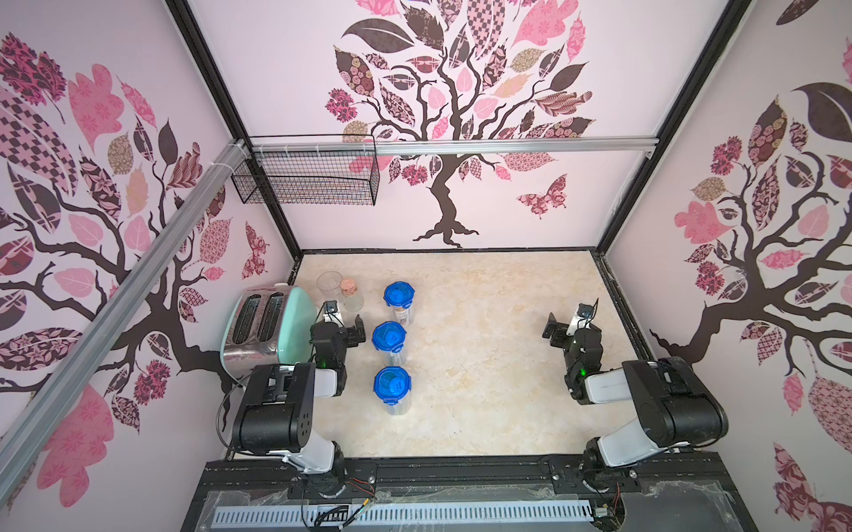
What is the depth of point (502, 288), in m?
1.126
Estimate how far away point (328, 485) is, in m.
0.686
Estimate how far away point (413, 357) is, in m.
0.957
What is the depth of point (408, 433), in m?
0.826
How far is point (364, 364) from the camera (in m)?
0.946
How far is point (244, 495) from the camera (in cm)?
73.7
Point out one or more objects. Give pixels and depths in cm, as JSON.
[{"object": "black base frame", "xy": [542, 478], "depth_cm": 76.4}, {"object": "small bottle cork lid", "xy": [349, 287], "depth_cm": 99.1}]
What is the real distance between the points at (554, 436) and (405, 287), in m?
0.558
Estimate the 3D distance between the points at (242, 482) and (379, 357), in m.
0.428
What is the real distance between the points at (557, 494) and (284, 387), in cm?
64.7
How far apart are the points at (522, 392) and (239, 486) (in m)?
0.738
